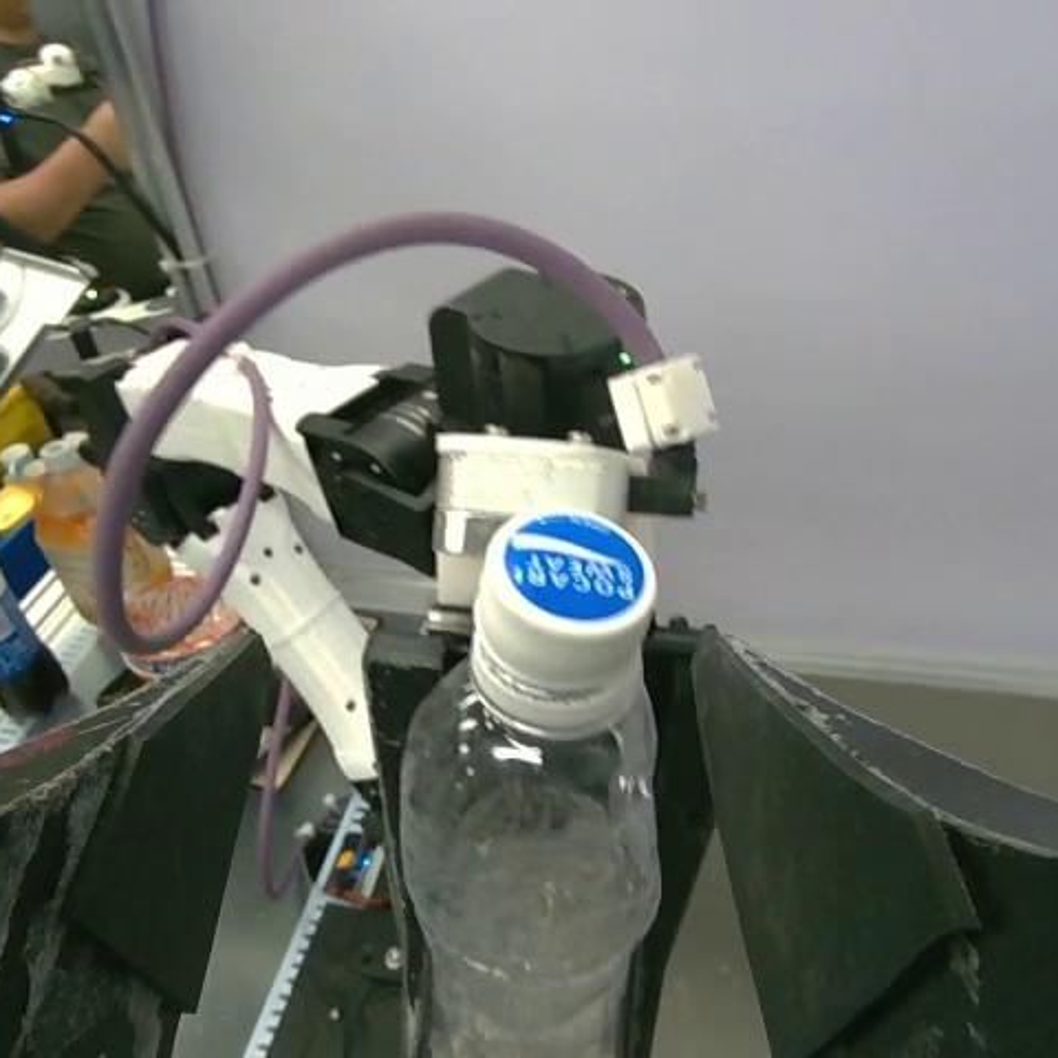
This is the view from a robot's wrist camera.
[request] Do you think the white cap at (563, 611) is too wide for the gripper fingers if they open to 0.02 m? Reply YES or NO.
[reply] YES
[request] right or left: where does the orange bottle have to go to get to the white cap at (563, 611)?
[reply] Right
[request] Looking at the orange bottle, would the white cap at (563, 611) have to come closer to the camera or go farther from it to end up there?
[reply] Farther
